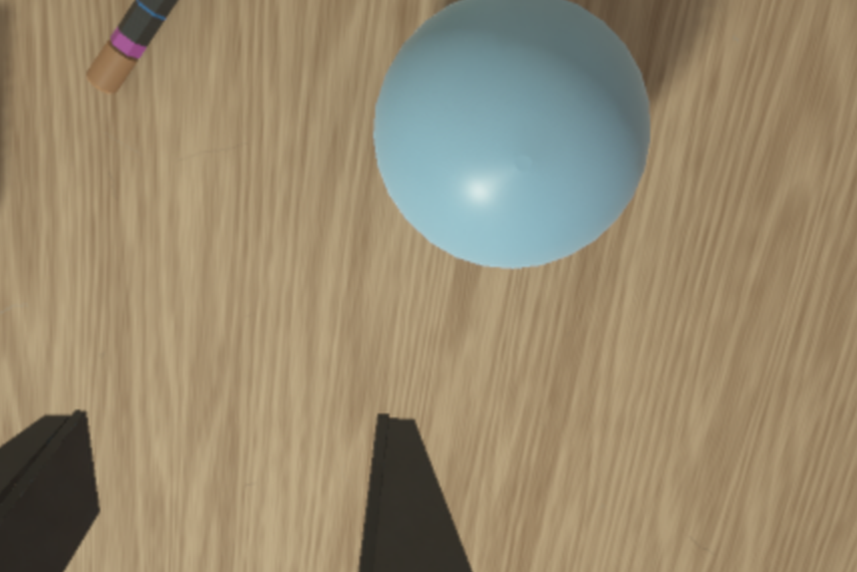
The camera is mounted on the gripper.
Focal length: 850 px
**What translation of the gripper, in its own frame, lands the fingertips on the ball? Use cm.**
right: 4.3 cm, up: 3.1 cm and forward: 7.5 cm

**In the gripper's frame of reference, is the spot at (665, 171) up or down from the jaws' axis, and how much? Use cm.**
up: 0.6 cm

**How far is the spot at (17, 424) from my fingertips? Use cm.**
19.5 cm

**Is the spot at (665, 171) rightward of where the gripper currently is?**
yes

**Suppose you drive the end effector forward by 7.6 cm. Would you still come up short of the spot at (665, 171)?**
yes

